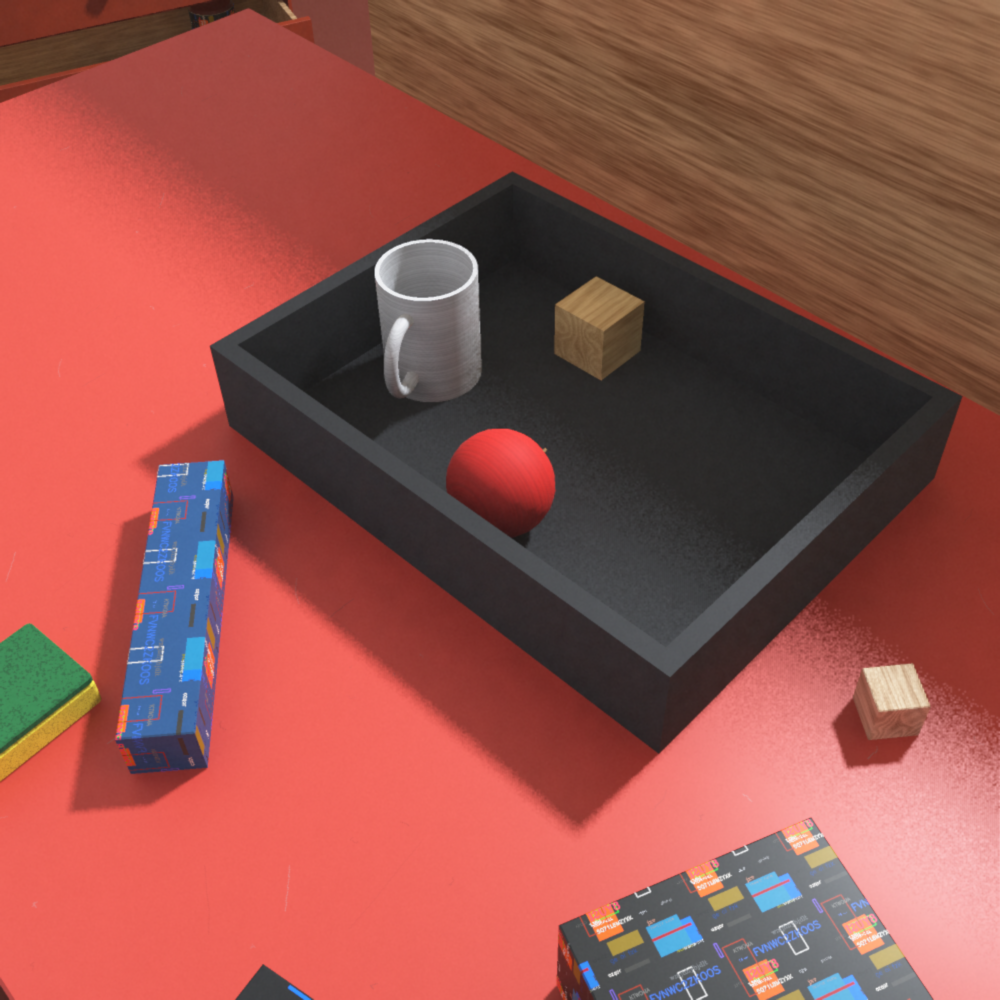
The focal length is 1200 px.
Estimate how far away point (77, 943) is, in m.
0.613
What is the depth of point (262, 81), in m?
1.236
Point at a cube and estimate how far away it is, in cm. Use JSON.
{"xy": [598, 327], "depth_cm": 86.9}
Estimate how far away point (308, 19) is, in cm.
185.4
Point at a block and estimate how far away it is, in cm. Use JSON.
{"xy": [891, 701], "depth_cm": 66.8}
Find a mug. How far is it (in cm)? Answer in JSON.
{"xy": [429, 324], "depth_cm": 83.5}
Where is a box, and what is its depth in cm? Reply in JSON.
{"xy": [177, 622], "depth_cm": 70.7}
